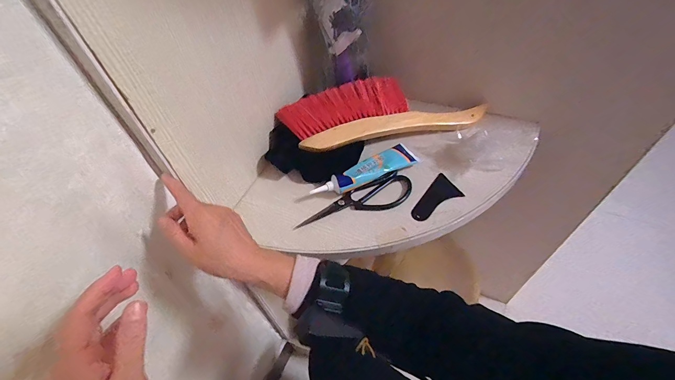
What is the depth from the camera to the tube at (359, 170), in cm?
51.1
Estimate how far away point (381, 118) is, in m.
0.545
